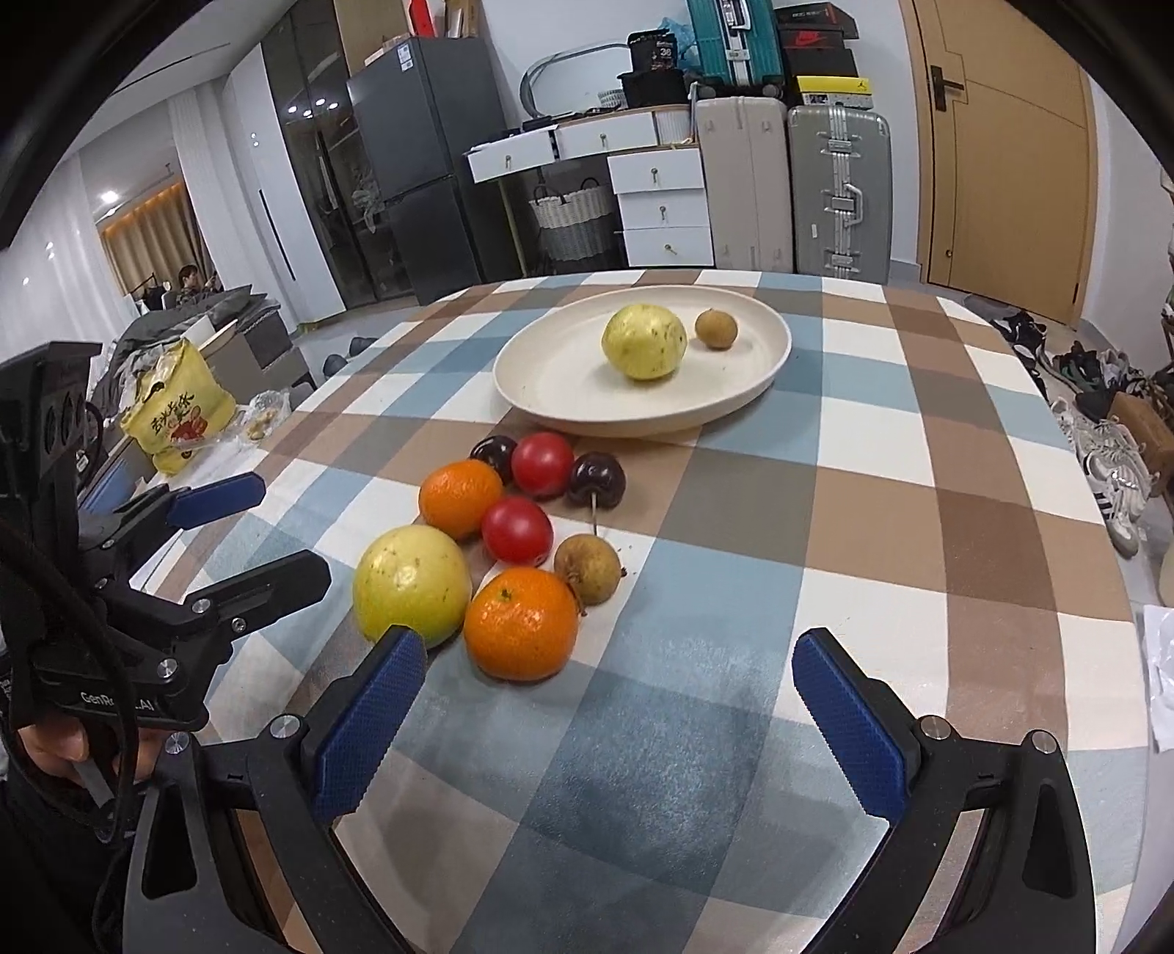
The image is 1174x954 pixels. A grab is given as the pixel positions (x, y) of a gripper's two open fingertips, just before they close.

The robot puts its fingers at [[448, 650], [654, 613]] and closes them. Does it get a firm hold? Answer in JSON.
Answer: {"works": true}

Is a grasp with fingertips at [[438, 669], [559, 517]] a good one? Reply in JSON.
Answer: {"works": false, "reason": "slips"}

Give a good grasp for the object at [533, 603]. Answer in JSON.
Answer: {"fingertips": [[488, 710], [607, 534]]}

